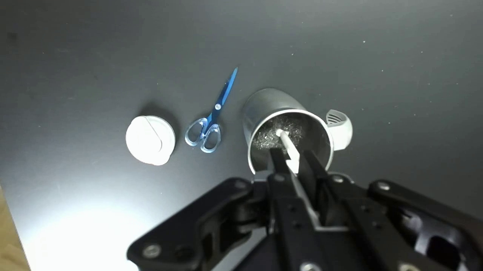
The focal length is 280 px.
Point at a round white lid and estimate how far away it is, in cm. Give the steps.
Pixel: (149, 134)
Edges: (126, 133), (174, 145)
Span in the image = sqrt((174 - 126)^2 + (145 - 133)^2) = 49 px
Actual span ≈ 8.8 cm
Distance from the camera = focal length * actual span / span in the image = 280 * 8.8 / 49 = 50.3 cm
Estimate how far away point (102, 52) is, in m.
0.474
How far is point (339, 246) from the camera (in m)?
0.088
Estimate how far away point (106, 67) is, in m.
0.480
